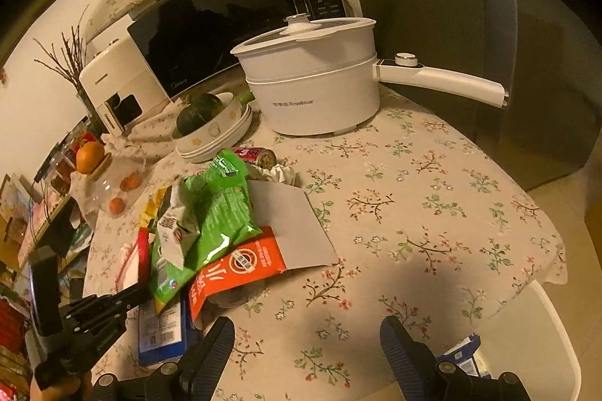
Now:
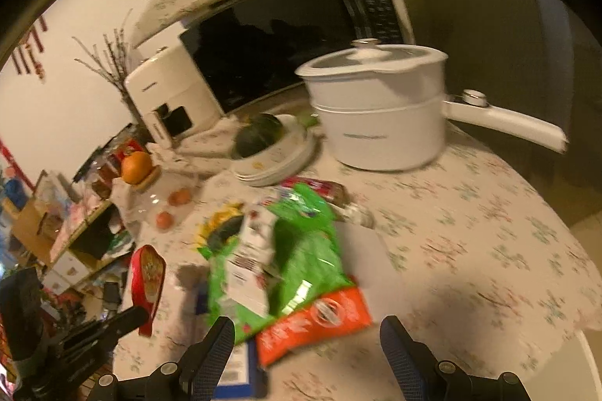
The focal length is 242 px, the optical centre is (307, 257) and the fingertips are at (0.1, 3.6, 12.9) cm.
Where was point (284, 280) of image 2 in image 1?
[201, 234]
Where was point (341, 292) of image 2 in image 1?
[256, 241]
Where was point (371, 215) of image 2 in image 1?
[299, 175]
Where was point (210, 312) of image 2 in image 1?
[152, 278]
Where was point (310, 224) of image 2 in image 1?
[227, 183]
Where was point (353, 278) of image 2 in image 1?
[266, 228]
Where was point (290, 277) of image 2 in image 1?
[206, 231]
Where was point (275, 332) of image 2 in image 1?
[198, 284]
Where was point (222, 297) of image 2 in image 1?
[158, 261]
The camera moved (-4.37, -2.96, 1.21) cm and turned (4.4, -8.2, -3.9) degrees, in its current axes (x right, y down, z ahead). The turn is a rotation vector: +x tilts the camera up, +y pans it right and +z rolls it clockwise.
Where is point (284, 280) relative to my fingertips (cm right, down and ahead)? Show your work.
Match in image 1: (201, 234)
Lens distortion: too large to triangulate
Estimated depth ≈ 19.9 cm
Right of the camera = (x − centre x) × depth ÷ focal length = (284 − 307) × 19.9 ÷ 242 = -1.9 cm
Down from the camera = (y − centre y) × depth ÷ focal length = (280 − 257) × 19.9 ÷ 242 = 1.9 cm
From the fingertips = (right, down, depth) − fingertips = (-1.9, 1.9, 19.9) − (0.1, 3.6, 12.9) = (-2.0, -1.7, 7.0) cm
Is that point where the fingertips would close? no
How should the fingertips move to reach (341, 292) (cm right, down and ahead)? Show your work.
Match in image 1: (256, 241)
Lens distortion: small
Corrected for the turn = (256, 241) rotated by (-4.4, 8.2, 3.9) degrees = (292, 258)
Disparity in x = 292 − 341 = -49 px
Pixels from centre = 292 − 307 = -15 px
Depth = (focal length × move right − pixels from centre × move ahead) ÷ disparity = (242 × (-4.37) − (-15) × 1.21) ÷ (-49) = (-1057.54 − (-18.15)) ÷ (-49) = -1039.39 ÷ (-49) = 21.2 cm
Right of the camera = (x − centre x) × depth ÷ focal length = (341 − 307) × 21.2 ÷ 242 = 3.0 cm
Down from the camera = (y − centre y) × depth ÷ focal length = (292 − 257) × 21.2 ÷ 242 = 3.1 cm
From the fingertips = (right, down, depth) − fingertips = (3.0, 3.1, 21.2) − (0.1, 3.6, 12.9) = (2.9, -0.5, 8.3) cm
Is that point where the fingertips would close? no
